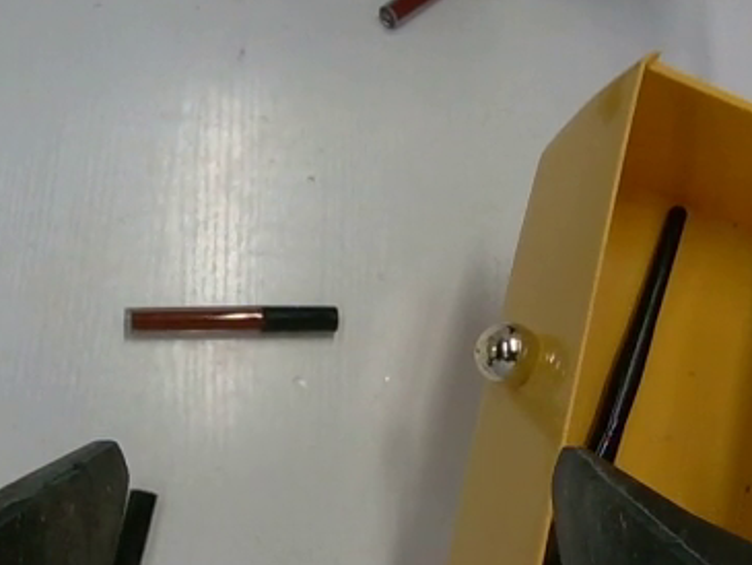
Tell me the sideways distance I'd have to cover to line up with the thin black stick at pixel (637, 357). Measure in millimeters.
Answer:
right 116 millimeters
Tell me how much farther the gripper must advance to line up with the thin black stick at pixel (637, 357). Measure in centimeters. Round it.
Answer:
13 centimeters
